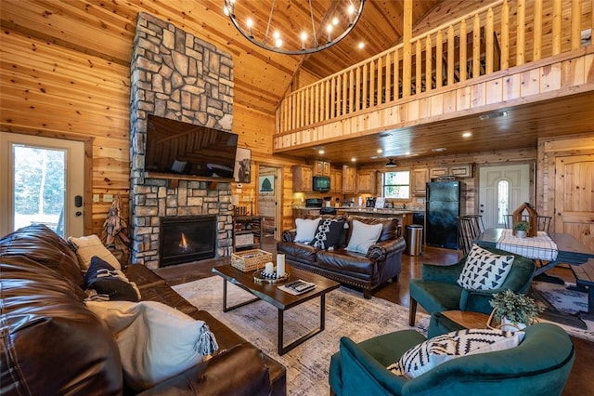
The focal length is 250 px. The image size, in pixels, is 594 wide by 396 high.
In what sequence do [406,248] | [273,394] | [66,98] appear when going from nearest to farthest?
1. [273,394]
2. [66,98]
3. [406,248]

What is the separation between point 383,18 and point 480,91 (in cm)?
400

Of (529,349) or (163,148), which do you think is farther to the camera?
(163,148)

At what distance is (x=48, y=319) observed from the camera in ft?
2.08

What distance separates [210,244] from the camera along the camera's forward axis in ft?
16.1

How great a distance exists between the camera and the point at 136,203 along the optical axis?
13.4 feet

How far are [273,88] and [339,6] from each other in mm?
2144

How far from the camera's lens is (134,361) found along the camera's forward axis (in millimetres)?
896

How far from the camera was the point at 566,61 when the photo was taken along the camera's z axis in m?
2.84

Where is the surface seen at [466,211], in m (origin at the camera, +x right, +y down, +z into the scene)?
(4.48, 0.36, 6.70)

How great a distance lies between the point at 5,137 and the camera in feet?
11.1

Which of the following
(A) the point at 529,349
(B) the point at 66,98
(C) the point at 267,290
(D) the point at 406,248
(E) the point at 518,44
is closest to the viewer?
(A) the point at 529,349

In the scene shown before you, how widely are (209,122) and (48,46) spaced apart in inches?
93.3

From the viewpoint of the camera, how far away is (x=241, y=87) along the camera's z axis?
5.73 metres

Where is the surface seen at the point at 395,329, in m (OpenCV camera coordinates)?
(0.93, 1.24, 2.39)

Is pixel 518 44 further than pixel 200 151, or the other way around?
pixel 200 151

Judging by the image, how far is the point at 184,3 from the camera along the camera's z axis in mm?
4184

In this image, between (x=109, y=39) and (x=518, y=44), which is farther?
(x=109, y=39)

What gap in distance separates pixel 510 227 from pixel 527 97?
4.02m

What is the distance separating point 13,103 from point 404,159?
8192 mm

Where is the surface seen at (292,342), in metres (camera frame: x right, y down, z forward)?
(-0.04, 1.24, 2.18)

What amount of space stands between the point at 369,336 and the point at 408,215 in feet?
13.0

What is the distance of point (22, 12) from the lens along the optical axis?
131 inches
